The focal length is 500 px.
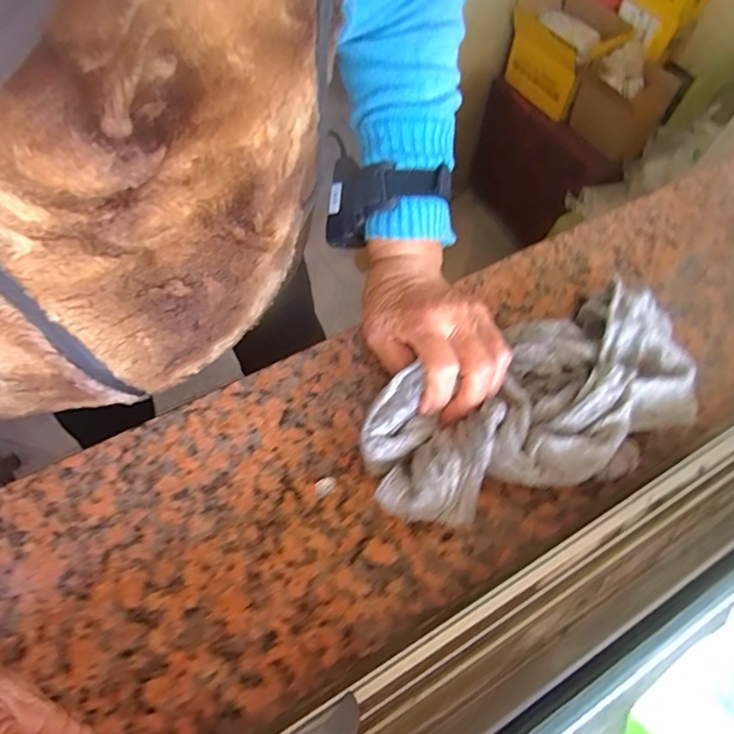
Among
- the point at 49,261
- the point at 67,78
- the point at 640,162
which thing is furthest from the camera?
the point at 640,162

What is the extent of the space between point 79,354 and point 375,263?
21.4cm

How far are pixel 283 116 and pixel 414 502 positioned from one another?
21.7 centimetres

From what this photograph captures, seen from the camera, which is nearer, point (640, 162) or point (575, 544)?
point (575, 544)

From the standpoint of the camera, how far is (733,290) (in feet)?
1.43

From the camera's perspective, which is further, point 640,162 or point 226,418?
point 640,162

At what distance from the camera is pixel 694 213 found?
1.563 ft

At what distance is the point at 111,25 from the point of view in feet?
0.49

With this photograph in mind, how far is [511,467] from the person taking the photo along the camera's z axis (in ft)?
1.02

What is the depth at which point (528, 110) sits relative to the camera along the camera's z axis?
121.2 cm

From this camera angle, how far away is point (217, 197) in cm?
22.3

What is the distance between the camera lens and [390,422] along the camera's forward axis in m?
0.33

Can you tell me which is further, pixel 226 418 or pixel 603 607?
pixel 226 418

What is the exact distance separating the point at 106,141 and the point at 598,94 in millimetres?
1167

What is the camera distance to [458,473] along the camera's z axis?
0.30 metres

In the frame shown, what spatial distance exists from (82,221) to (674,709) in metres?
0.36

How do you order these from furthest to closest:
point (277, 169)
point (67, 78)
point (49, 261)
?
point (277, 169)
point (49, 261)
point (67, 78)

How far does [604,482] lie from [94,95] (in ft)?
1.14

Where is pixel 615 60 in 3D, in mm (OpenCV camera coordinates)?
(521, -642, 1052)

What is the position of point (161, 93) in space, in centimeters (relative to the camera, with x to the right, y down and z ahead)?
(-7.4, -9.8, 18.5)

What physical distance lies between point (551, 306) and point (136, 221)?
1.066 ft

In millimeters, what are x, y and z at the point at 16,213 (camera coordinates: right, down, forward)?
(-116, -50, 169)

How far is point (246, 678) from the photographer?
28.8 cm
